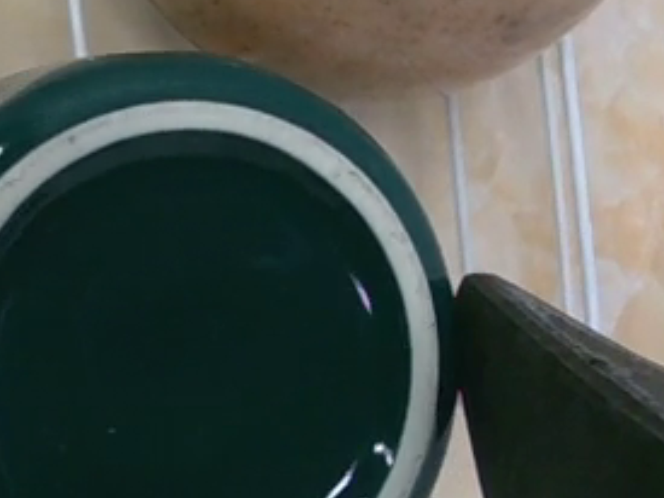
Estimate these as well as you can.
- z offset point x=423, y=56 from point x=554, y=400 (inches): 3.0
- 3D dist point x=423, y=56 to point x=27, y=93 (inches): 3.8
- point x=421, y=342 observed depth (inches): 5.6
- point x=51, y=450 camera depth (inches): 4.8
